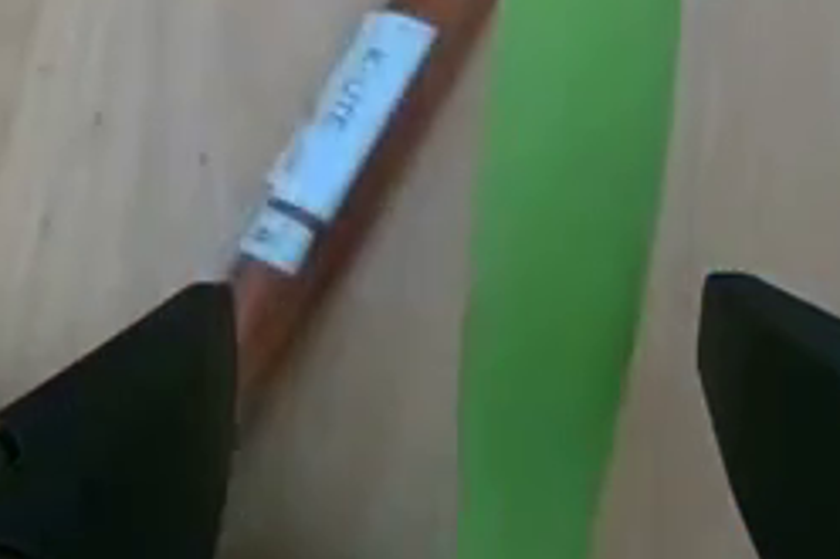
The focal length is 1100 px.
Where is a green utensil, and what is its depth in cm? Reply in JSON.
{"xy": [577, 123], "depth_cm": 10.0}
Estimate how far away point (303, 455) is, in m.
0.136
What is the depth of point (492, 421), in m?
0.106
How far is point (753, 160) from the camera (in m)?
0.137
